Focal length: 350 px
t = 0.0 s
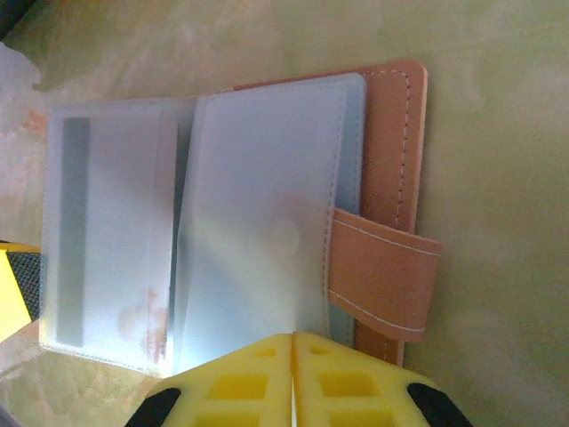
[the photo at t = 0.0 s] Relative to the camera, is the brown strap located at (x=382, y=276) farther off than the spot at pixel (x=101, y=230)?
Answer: Nope
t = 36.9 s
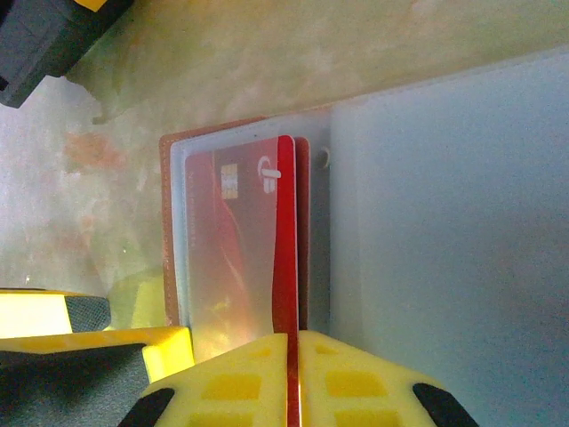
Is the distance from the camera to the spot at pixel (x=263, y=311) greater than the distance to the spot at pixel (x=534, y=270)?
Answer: Yep
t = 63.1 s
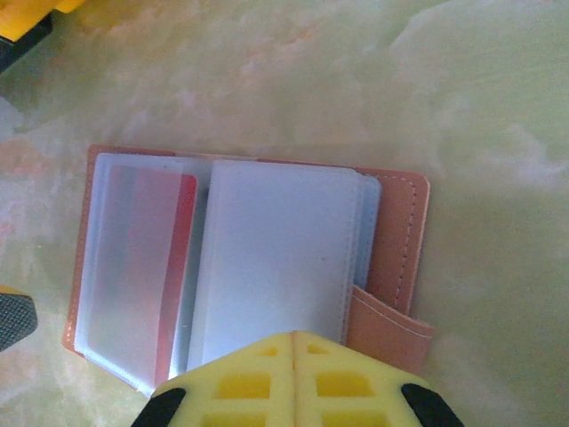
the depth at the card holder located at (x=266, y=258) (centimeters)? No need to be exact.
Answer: 11
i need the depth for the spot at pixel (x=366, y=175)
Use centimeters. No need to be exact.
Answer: 11
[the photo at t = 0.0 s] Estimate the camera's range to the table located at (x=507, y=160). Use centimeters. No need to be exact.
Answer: 7
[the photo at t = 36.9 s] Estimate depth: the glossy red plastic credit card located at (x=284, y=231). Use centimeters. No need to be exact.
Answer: 10
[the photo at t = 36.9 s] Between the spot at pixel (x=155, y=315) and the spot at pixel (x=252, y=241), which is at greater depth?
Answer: spot at pixel (x=155, y=315)
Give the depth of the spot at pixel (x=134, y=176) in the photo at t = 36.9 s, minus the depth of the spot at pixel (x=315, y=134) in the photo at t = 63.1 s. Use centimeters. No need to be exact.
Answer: 6
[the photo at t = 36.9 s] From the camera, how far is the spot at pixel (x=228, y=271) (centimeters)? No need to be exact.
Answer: 12
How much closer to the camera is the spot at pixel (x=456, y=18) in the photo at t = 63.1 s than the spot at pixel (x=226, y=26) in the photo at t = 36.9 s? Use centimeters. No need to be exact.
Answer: 4
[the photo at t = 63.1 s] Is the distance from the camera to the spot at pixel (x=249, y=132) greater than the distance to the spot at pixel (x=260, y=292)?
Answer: Yep
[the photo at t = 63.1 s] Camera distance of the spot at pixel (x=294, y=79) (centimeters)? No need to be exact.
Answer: 12
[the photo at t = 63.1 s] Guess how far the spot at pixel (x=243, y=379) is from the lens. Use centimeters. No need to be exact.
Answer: 7
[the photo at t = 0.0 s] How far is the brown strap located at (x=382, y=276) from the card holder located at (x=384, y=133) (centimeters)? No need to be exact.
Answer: 3
